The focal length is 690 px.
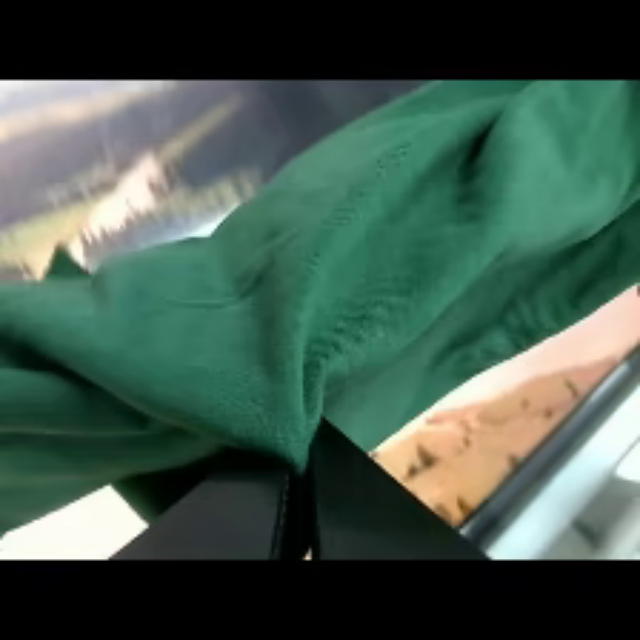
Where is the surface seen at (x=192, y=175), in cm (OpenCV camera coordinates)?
(-9.6, -14.2, 62.5)

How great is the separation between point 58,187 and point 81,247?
2.26 inches

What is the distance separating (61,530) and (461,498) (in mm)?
363

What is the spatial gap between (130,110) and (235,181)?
0.373 feet

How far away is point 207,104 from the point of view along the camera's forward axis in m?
0.65

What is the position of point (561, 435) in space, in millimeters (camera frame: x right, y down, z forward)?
(275, 109, 718)

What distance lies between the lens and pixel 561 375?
0.73 metres

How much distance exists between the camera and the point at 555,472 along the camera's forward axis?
2.299ft

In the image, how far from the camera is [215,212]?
2.030 ft

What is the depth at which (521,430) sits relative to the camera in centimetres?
70.0

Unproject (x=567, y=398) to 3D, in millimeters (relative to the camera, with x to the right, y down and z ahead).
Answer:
(286, 72, 731)

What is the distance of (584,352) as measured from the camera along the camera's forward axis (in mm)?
752

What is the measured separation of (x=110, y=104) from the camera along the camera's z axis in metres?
0.61

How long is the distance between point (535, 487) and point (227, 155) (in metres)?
0.45

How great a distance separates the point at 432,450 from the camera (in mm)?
656

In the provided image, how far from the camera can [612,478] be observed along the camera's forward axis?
723mm

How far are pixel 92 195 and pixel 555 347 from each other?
496 millimetres

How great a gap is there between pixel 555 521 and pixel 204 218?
1.483 feet
